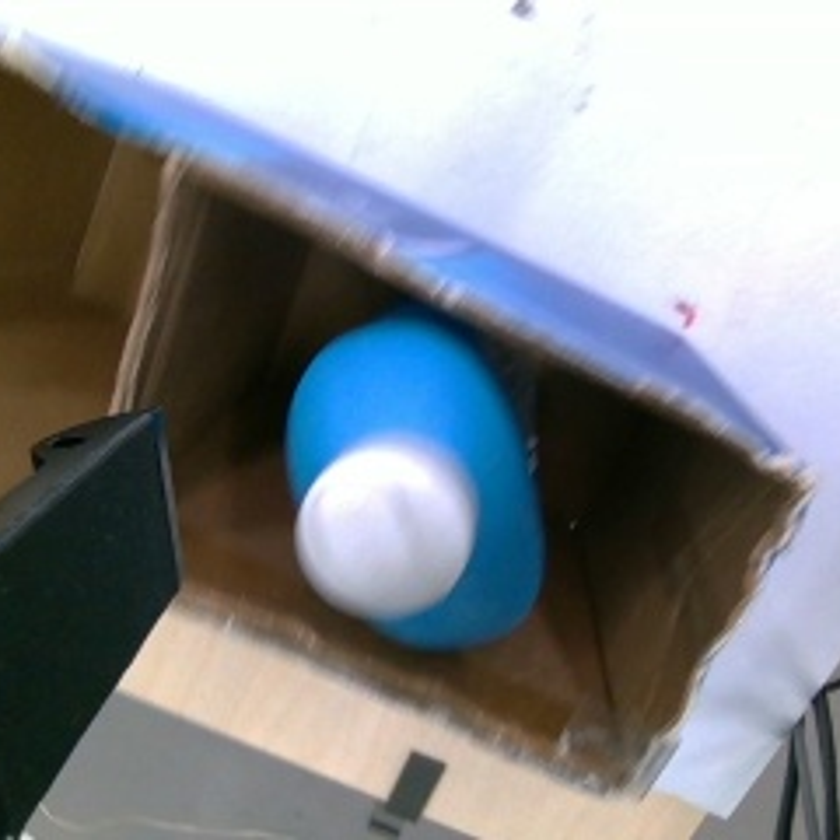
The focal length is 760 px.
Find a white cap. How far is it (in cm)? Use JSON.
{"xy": [386, 526], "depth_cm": 13.2}
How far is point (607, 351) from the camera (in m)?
0.171
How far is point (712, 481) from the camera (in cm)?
21.5
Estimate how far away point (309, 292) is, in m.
0.323
